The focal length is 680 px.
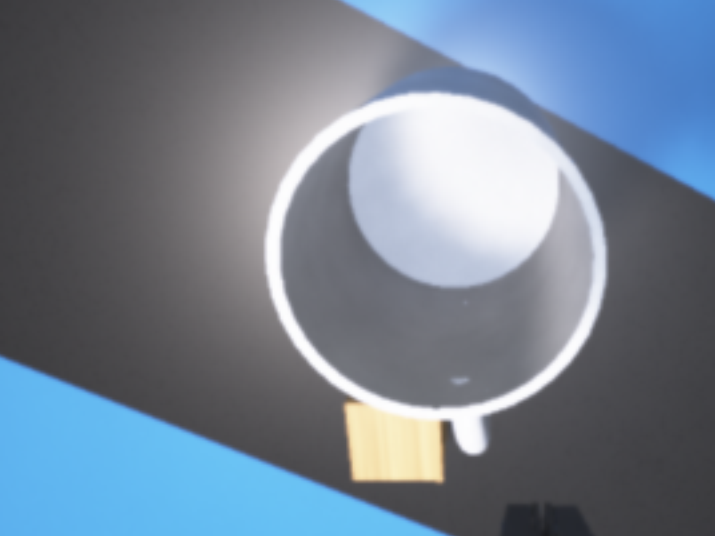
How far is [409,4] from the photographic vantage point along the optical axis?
269mm

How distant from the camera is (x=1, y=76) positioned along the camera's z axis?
12.07 inches

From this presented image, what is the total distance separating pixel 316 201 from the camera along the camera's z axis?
0.232 metres

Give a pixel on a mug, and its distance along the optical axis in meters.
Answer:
(438, 249), 0.292 meters

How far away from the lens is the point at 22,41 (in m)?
0.301

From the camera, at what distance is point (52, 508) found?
0.381 meters

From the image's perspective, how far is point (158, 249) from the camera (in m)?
0.319

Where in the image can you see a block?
[393, 444]

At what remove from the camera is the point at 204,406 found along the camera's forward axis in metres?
0.343

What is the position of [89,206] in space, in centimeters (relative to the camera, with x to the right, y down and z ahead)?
(-11.1, -2.3, 31.9)

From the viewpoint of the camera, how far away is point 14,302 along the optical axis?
341 mm
